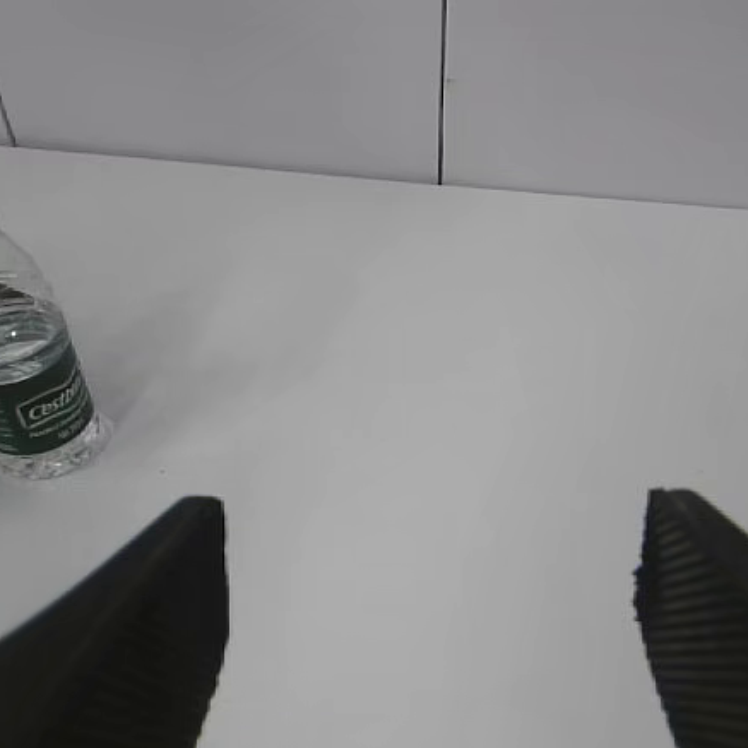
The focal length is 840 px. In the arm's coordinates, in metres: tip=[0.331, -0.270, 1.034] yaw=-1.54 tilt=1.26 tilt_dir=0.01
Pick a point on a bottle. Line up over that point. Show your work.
Bottle: at (24, 368)
Going straight down, the gripper lands: below the picture
Error right in the picture: about -0.190 m
Error up in the picture: about 0.255 m
Picture right, in the arm's axes = (cos(yaw), sin(yaw)) = (cos(-1.54), sin(-1.54)) = (0.031, -1.000)
Picture up, in the arm's axes = (-sin(yaw), cos(yaw)) = (1.000, 0.031)
Move = error right * picture right + error up * picture up = -0.190 * (0.031, -1.000) + 0.255 * (1.000, 0.031) = (0.249, 0.198) m
Target = tip + move = (0.331, -0.270) + (0.249, 0.198) = (0.580, -0.072) m
Distance to move = sqrt(0.249^2 + 0.198^2) = 0.318 m
Lined up already (within 0.02 m)? 0.318 >= 0.02, so no
